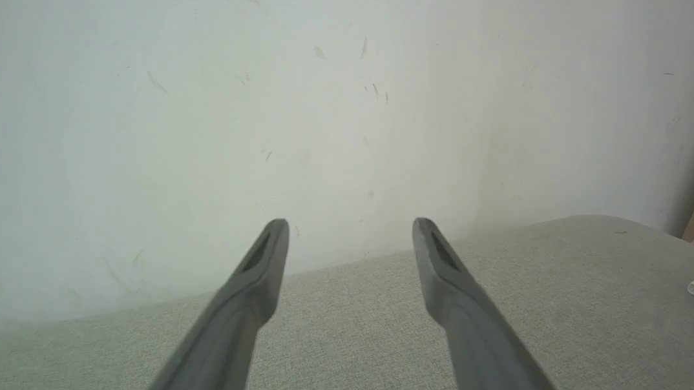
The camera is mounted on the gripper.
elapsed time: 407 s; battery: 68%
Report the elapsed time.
The elapsed time is 407 s.
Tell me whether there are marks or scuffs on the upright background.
Yes, there are several dark marks and scuffs on it.
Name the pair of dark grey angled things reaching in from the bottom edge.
Gripper fingers
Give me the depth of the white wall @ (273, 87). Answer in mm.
408 mm
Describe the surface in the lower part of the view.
A grey, speckled, fabric-like surface
